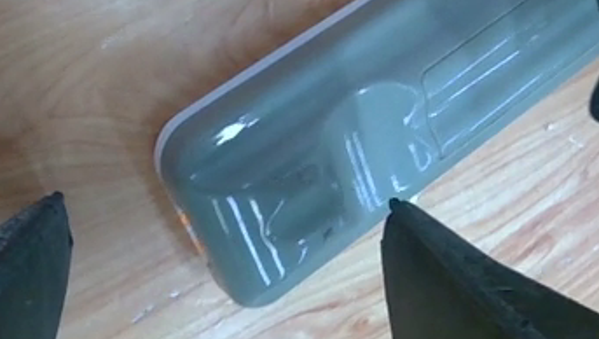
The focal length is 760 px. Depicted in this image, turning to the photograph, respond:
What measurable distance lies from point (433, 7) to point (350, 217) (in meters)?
0.049

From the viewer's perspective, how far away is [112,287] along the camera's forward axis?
165 mm

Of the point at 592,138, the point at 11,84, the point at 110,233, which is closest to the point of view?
the point at 11,84

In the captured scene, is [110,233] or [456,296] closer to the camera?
[456,296]

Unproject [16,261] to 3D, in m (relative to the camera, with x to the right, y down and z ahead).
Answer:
(-0.041, 0.013, 0.107)

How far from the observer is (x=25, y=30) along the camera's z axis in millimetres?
132

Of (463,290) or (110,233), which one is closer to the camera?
(463,290)

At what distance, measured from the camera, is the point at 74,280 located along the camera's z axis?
15.8 centimetres

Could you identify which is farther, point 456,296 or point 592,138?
point 592,138

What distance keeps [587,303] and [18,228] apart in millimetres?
225

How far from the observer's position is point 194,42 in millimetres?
153

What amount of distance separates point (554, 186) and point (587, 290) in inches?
2.28

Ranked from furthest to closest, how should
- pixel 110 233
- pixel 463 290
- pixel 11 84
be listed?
pixel 110 233, pixel 11 84, pixel 463 290

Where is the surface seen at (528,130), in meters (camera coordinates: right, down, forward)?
(0.066, -0.012, 0.226)

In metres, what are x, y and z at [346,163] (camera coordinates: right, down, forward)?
(0.009, -0.001, 0.158)

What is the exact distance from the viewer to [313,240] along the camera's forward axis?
16.8 centimetres

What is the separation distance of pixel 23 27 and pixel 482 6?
0.317ft

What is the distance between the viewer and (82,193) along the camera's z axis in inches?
5.96

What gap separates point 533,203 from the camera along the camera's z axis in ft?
0.794

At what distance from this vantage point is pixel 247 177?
0.148m

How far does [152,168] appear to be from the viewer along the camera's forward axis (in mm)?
158

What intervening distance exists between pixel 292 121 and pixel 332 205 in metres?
0.022

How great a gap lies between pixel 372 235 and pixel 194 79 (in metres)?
0.074
